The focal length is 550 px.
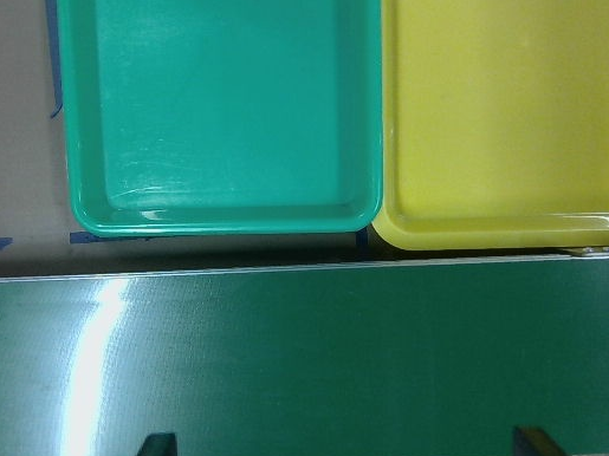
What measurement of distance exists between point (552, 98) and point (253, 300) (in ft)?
0.969

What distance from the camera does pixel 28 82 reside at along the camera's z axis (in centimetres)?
46.3

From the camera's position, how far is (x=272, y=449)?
41.1cm

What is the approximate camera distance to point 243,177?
0.464m

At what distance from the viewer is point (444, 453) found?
40.9cm

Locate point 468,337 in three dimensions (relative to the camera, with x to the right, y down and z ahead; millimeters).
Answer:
(121, 81, 404)

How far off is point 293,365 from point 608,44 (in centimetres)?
36.3

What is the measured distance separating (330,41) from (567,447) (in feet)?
1.197

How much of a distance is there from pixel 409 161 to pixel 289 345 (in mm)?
183

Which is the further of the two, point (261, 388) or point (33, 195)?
point (33, 195)

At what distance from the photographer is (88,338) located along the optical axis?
407 mm

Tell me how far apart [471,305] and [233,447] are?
0.680 feet

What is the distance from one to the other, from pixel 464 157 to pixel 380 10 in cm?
13.7

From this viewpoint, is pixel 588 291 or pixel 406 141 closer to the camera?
pixel 588 291

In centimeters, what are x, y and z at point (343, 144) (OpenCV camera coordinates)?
(3.2, -6.9, 45.8)

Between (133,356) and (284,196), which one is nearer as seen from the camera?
(133,356)

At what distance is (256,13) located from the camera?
1.489 feet

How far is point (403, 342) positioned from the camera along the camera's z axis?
405mm

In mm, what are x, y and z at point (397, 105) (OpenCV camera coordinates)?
(77, -101, 458)

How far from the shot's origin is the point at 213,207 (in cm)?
46.5

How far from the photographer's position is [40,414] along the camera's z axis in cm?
41.1
